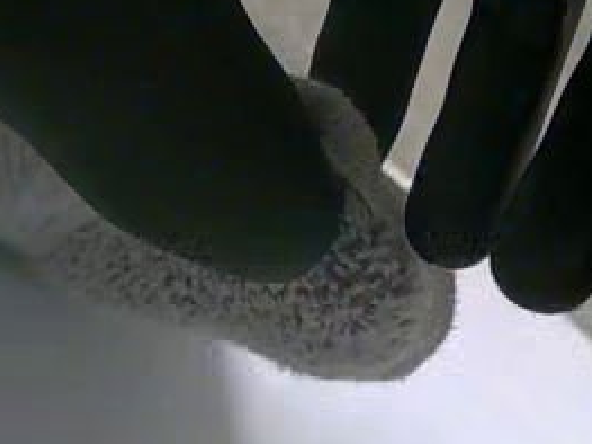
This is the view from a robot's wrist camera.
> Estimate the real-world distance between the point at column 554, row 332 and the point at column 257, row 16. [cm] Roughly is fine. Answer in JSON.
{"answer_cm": 31}
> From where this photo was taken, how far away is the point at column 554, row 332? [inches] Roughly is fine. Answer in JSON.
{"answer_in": 23}
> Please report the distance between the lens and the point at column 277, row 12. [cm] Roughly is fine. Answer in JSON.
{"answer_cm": 66}
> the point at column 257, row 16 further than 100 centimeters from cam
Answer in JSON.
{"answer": false}
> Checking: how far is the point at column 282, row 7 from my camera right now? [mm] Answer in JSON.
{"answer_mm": 661}
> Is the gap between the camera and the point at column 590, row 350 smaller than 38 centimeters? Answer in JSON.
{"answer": false}
